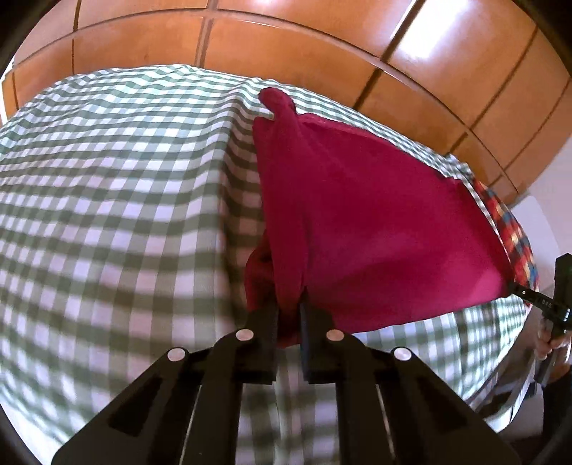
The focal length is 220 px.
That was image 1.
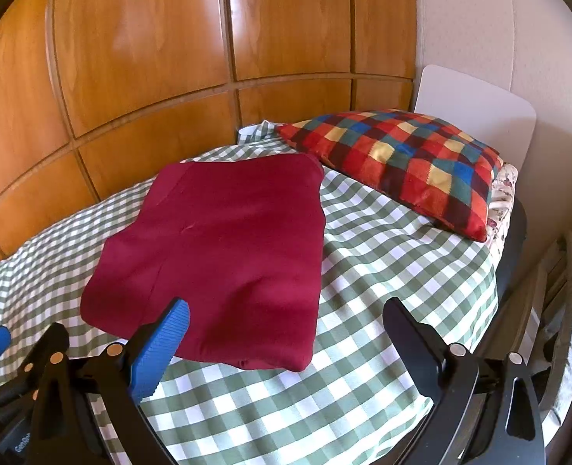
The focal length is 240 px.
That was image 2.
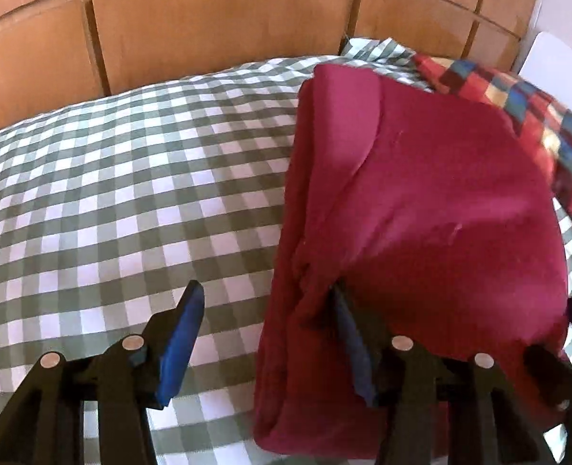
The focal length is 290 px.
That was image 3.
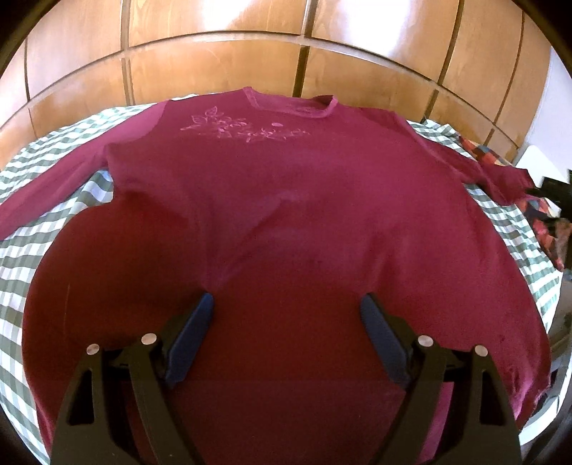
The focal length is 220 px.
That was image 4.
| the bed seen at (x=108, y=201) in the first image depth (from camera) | 0.142 m |
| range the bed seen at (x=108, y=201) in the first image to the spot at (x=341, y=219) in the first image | 0.195 m |
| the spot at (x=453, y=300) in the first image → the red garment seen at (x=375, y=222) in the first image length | 0.128 m |
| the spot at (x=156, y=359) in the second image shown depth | 0.073 m |
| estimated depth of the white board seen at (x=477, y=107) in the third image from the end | 0.565 m |
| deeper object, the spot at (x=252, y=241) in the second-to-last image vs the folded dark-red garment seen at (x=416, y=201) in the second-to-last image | the spot at (x=252, y=241) in the second-to-last image |
